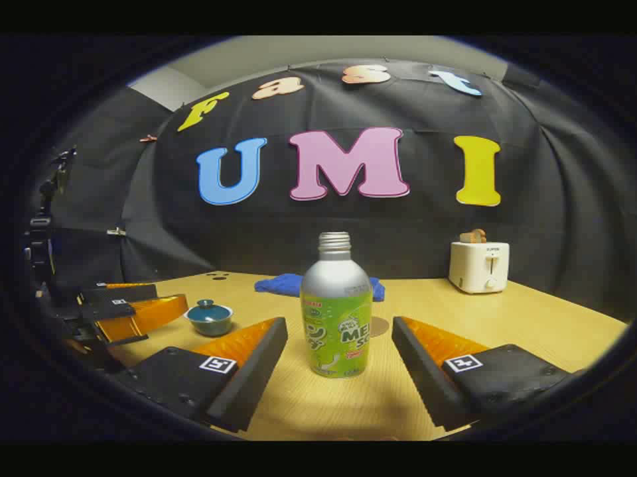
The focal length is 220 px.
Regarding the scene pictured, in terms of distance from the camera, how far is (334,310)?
0.166 m

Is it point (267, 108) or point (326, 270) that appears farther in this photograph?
point (267, 108)

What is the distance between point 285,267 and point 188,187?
0.561 metres

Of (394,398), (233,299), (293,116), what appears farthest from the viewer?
(293,116)

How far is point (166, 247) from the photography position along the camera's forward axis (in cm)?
65.8

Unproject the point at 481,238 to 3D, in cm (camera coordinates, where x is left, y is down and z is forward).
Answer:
(-44.8, -0.5, 45.6)

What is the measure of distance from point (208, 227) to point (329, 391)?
0.760m

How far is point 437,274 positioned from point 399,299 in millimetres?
244

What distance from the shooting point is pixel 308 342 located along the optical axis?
0.639 ft

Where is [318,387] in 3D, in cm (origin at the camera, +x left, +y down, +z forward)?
(0.5, 18.3, 17.3)

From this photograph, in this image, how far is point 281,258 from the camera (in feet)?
2.386

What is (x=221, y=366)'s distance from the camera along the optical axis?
7.3 cm

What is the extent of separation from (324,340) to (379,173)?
0.561 m

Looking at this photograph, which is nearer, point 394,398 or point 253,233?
point 394,398

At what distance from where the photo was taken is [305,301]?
18.1cm

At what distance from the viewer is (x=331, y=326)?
171mm

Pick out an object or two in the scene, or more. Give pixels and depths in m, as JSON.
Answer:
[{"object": "teacup", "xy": [209, 318], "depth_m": 0.277}, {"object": "white toaster", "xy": [479, 266], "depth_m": 0.397}]

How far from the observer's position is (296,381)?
0.185 metres
